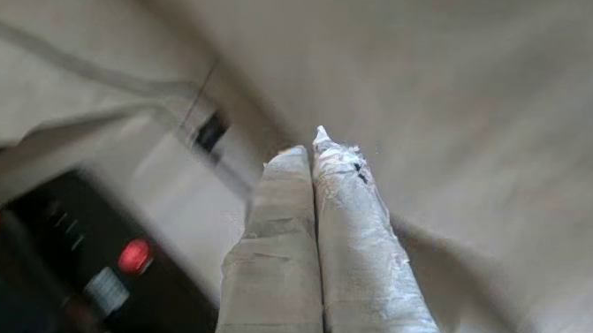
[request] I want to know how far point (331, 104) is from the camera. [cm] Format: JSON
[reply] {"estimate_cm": 47.0}
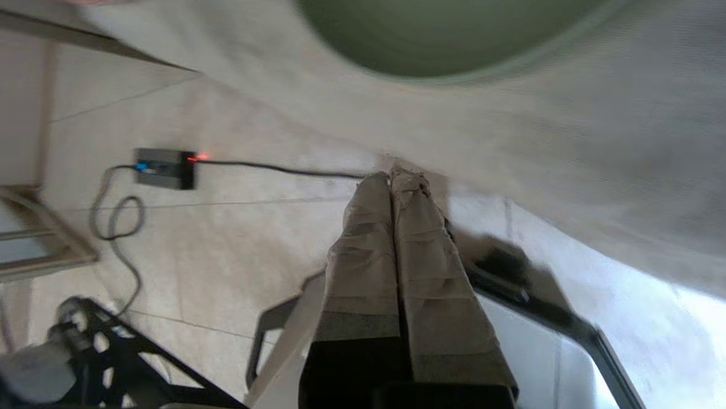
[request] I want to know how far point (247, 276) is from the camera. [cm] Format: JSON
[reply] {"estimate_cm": 100.3}
